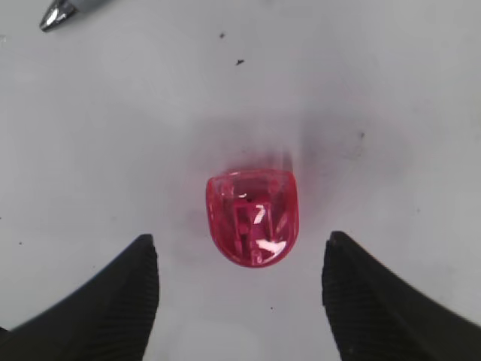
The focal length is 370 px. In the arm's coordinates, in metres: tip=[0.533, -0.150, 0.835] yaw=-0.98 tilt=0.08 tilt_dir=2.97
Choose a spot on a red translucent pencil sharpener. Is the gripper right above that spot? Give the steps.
Red translucent pencil sharpener: at (252, 212)
Going straight down, the gripper lands at: (240, 200)
Error right in the image ≈ 0.005 m
Error up in the image ≈ -0.005 m
Image right, in the arm's axes = (cos(yaw), sin(yaw)) = (cos(-0.98), sin(-0.98)) = (0.557, -0.830)
Image up, in the arm's axes = (-sin(yaw), cos(yaw)) = (0.830, 0.557)
Move = error right × image right + error up × image up = 0.005 × (0.557, -0.830) + (-0.005) × (0.830, 0.557) = (-0.001, -0.007) m
Target = tip + move = (0.533, -0.150) + (-0.001, -0.007) = (0.532, -0.157) m
Distance to move = √((-0.001)² + (-0.007)²) = 0.007 m
Lined up (within 0.02 m)? 0.007 < 0.02, so yes
